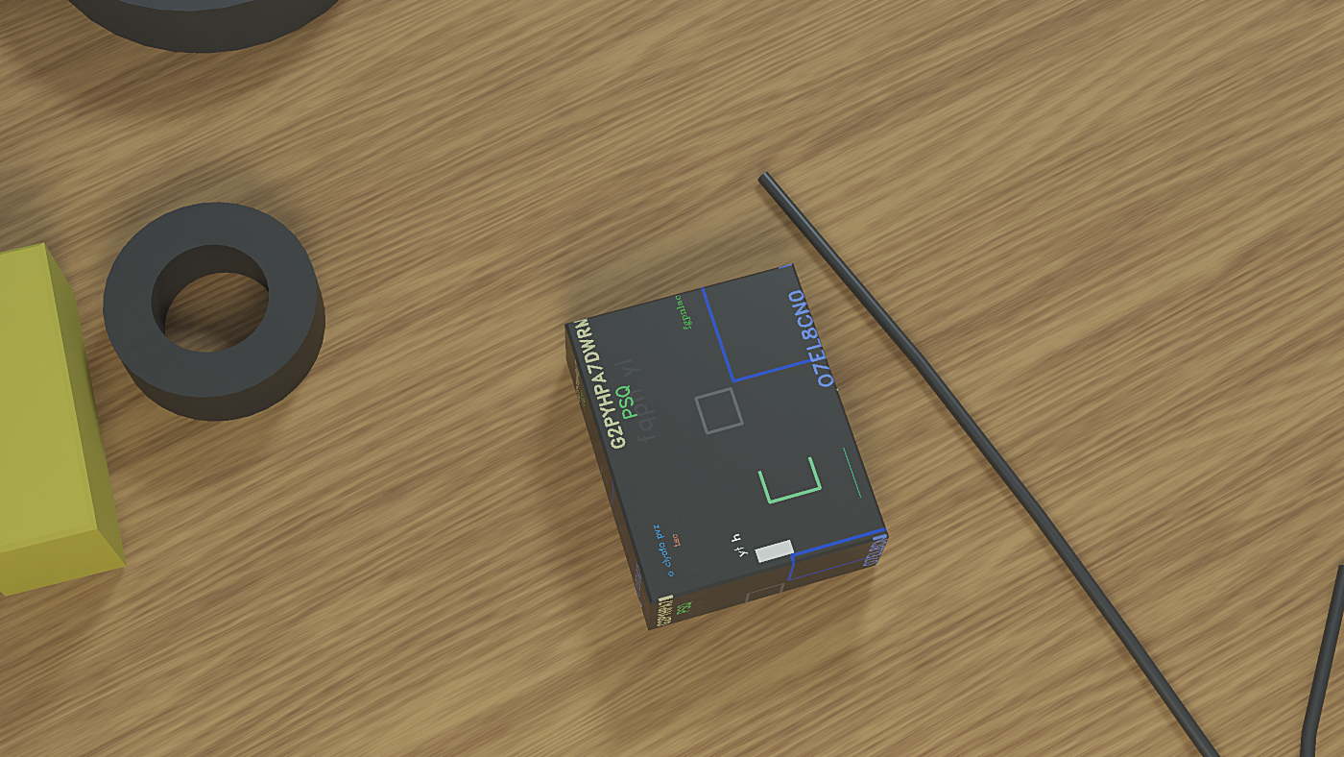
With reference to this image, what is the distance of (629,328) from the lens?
0.56m

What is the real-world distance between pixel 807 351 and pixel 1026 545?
8.2 cm

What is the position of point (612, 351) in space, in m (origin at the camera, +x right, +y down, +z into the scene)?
(-0.016, -0.007, 0.555)

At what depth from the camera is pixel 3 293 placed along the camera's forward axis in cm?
54.6

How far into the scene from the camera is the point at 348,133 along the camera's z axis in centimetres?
60.7

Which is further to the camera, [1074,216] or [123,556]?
[1074,216]

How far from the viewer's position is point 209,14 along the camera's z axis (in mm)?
596

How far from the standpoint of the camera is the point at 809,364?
555 mm

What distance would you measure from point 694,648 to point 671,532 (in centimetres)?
3.8

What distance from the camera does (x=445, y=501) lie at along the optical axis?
1.863 feet

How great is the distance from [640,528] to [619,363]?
4.6cm

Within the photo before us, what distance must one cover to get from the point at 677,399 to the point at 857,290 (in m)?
0.07

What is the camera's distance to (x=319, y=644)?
553mm

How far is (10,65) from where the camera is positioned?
2.007 feet

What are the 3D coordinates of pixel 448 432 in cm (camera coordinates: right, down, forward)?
(-6.2, 1.5, 57.5)

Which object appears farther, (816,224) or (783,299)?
(816,224)

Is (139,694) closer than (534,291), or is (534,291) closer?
(139,694)
